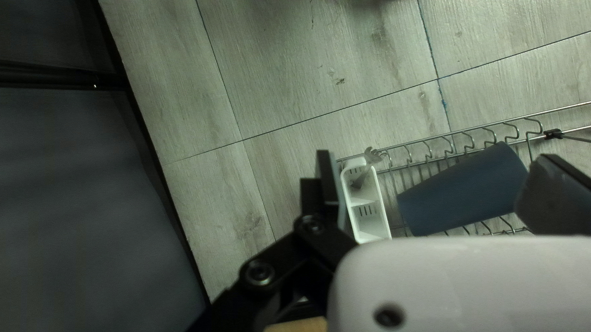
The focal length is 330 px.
Give me the depth of point (182, 61). No need to be exact. Answer: 54 cm.
distance from camera to point (396, 284)? No need to be exact. Answer: 7 cm.
Along the viewing direction, how far away is point (352, 223)? No need to be exact. Answer: 45 cm.
Which has the larger distance to the camera, point (342, 93) or point (566, 287)? Answer: Point (342, 93).
How far is point (62, 156) from where the picture was taken? No need to be exact. Answer: 48 cm.
Give me the range from the camera to point (79, 257). No need to be exact. Answer: 45 cm.
Between point (352, 223) and point (342, 93), what's the distance? No need to be exact. Answer: 19 cm.
